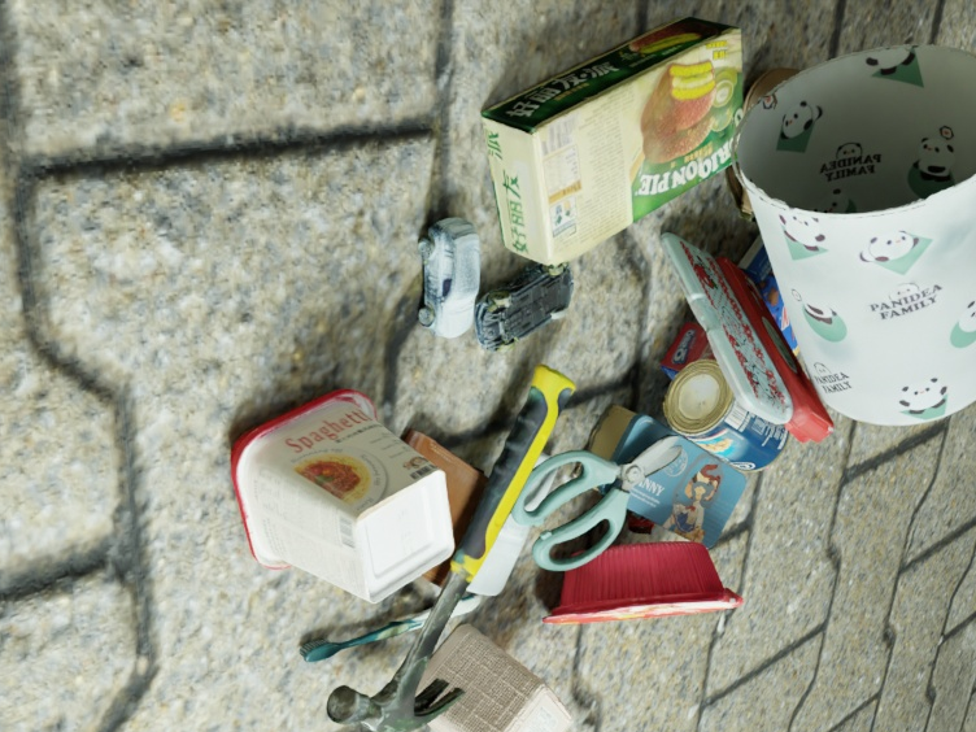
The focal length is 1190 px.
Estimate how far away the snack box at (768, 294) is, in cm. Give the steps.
Edges: (753, 241), (797, 355)
Real span across the view ≈ 12.8 cm
Span in pixels = √((797 − 753)² + (355 − 241)²) = 122 px
Distance = focal length × real span / span in pixels = 1190 × 12.8 / 122 = 124.9 cm
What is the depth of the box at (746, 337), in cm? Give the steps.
Edges: (680, 237), (801, 440)
Real span across the view ≈ 21.6 cm
Span in pixels = √((801 − 680)² + (440 − 237)²) = 236 px
Distance = focal length × real span / span in pixels = 1190 × 21.6 / 236 = 108.9 cm
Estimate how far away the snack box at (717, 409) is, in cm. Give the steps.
Edges: (667, 351), (765, 467)
Real span across the view ≈ 15.5 cm
Span in pixels = √((765 − 667)² + (467 − 351)²) = 152 px
Distance = focal length × real span / span in pixels = 1190 × 15.5 / 152 = 121.3 cm
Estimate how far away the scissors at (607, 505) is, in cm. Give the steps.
Edges: (665, 437), (561, 572)
Real span across the view ≈ 15.2 cm
Span in pixels = √((665 − 561)² + (572 − 437)²) = 170 px
Distance = focal length × real span / span in pixels = 1190 × 15.2 / 170 = 106.4 cm
